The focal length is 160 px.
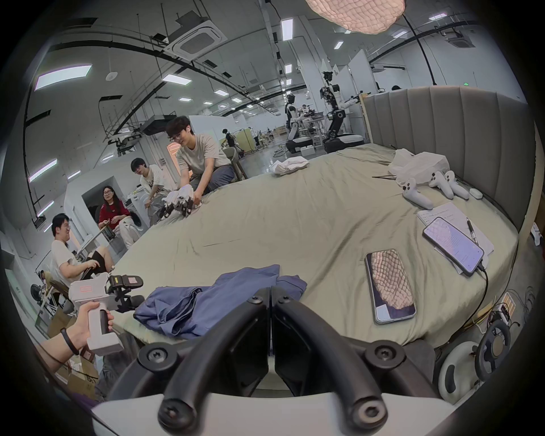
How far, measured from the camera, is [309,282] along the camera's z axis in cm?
30.1

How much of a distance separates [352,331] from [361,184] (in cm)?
51.8

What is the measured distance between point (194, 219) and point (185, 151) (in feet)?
2.689

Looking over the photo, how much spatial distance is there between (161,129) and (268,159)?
5.538 meters

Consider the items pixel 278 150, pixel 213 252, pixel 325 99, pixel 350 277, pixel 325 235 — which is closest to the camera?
pixel 350 277

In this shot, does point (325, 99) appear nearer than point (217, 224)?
No

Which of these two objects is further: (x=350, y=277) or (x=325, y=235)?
(x=325, y=235)

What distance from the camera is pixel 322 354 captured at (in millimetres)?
46

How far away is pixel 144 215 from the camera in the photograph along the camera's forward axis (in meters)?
2.226

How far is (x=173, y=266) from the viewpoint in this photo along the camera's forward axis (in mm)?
513

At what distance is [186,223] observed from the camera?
0.855 meters

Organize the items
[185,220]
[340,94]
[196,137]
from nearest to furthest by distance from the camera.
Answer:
[185,220], [196,137], [340,94]

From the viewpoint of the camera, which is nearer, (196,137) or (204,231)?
(204,231)

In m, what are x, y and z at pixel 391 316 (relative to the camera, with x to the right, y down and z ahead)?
(0.186, 0.153, 0.176)

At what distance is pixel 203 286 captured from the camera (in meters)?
0.367

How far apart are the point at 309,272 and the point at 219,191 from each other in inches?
41.09

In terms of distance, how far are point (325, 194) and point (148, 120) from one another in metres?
7.621

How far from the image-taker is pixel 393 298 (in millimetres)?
199

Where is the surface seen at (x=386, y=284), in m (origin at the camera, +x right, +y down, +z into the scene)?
(0.202, 0.118, 0.226)

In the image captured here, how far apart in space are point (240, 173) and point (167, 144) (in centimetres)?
727.3

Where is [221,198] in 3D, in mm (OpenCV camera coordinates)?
(-328, -125, 997)

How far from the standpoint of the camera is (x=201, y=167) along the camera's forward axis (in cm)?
140.2

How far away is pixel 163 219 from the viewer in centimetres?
123.8
